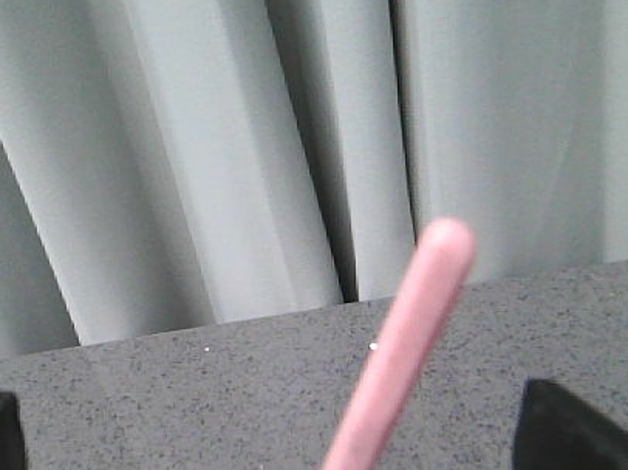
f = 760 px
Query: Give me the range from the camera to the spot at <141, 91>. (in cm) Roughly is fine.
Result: Around 47 centimetres.
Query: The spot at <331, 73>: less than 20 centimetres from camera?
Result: Nope
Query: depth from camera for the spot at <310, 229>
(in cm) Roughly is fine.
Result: Roughly 48 centimetres.
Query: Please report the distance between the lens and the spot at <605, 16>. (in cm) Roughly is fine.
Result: Roughly 45 centimetres.
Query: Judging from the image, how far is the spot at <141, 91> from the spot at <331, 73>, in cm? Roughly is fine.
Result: 12 centimetres or so.
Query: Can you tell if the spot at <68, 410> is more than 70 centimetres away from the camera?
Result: Nope
